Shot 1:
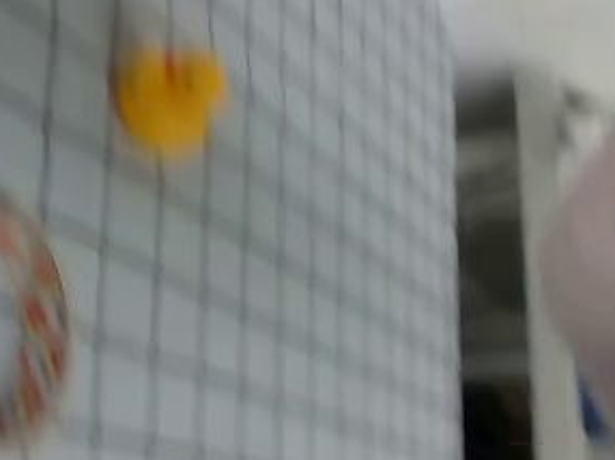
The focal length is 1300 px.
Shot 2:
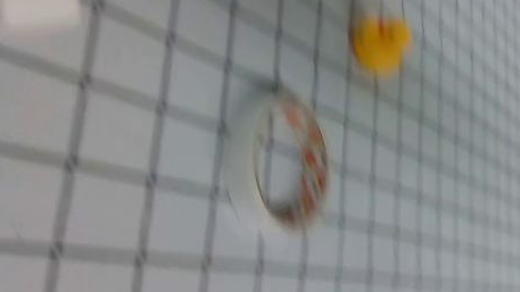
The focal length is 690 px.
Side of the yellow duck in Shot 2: right.
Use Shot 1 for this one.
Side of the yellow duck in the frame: left.
